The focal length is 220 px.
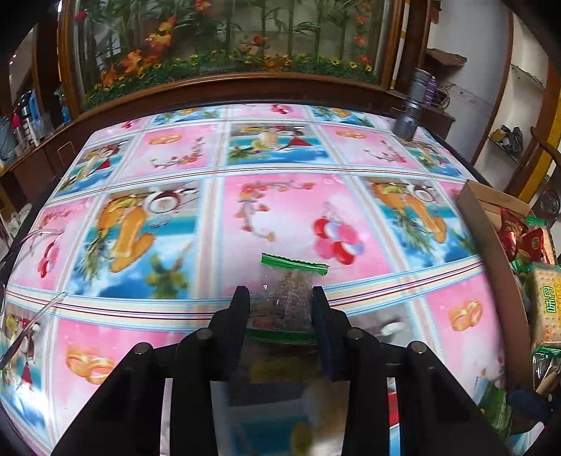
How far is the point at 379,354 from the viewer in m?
0.06

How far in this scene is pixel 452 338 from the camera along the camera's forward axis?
11.0 cm

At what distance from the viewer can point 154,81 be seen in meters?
0.71

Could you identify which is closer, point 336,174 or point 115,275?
point 115,275

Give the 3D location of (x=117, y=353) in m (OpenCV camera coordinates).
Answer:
(-0.104, 0.075, 0.093)

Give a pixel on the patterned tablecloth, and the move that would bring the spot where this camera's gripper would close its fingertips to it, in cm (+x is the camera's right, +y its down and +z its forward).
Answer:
[147, 238], offset (-10.9, -3.3, 2.3)

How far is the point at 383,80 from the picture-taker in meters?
0.94

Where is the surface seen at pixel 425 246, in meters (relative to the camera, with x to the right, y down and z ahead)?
(0.134, 0.009, 0.167)

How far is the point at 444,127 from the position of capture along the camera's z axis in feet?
3.43

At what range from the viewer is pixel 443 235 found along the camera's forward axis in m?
0.18

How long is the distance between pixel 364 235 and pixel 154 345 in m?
0.17

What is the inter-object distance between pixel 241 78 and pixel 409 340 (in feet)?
3.62

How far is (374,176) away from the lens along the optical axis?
23.1 cm

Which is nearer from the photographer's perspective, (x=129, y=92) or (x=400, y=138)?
(x=400, y=138)

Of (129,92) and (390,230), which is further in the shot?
(129,92)

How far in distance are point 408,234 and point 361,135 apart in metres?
0.22

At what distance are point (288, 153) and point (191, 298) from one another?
0.642 ft

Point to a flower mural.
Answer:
(224, 46)

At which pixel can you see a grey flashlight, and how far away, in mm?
[411, 105], 292 mm

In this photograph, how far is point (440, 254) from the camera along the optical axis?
0.16 meters
